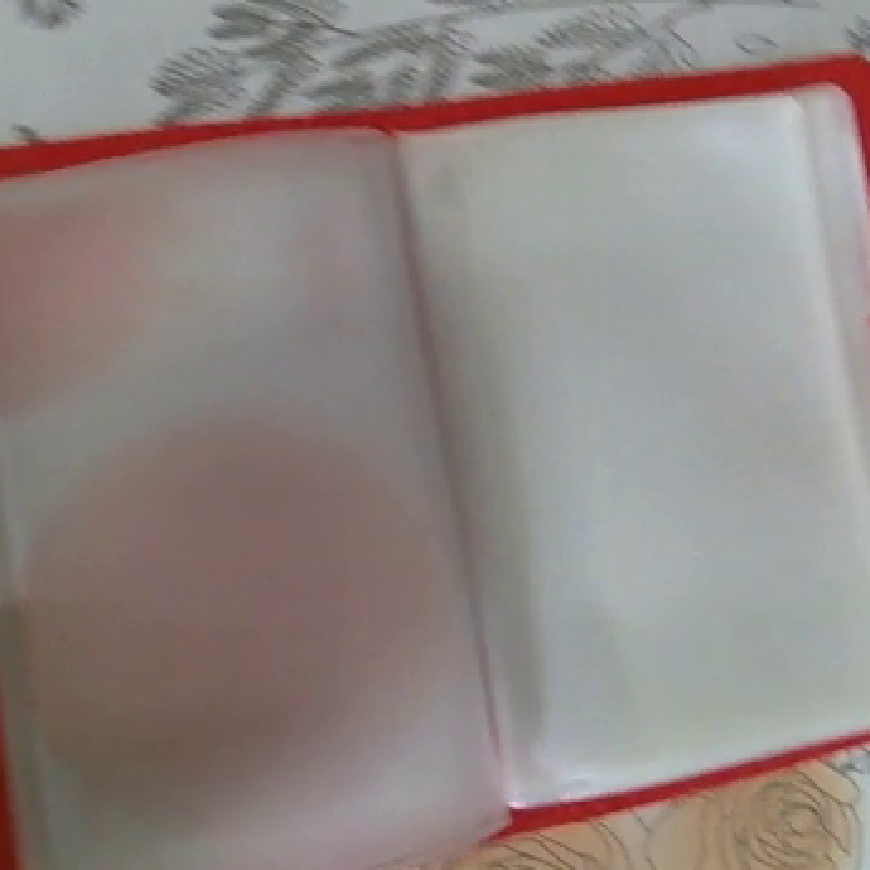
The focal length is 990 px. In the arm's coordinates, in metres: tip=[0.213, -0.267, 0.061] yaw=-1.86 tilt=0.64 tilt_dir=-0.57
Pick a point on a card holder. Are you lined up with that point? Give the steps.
Card holder: at (419, 485)
Spot straight below the gripper: (335, 662)
Gap right in the image ~ 0.013 m
Gap up in the image ~ 0.024 m
Image right, in the arm's axes = (cos(yaw), sin(yaw)) = (cos(-1.86), sin(-1.86)) = (-0.285, -0.958)
Image up, in the arm's axes = (-sin(yaw), cos(yaw)) = (0.958, -0.285)
Move = gap right * image right + gap up * image up = 0.013 * (-0.285, -0.958) + 0.024 * (0.958, -0.285) = (0.019, -0.019) m
Goal = tip + move = (0.213, -0.267) + (0.019, -0.019) = (0.232, -0.286) m
Length of the move = sqrt(0.019**2 + (-0.019)**2) = 0.027 m
Lined up (within 0.02 m)? 0.027 >= 0.02, so no
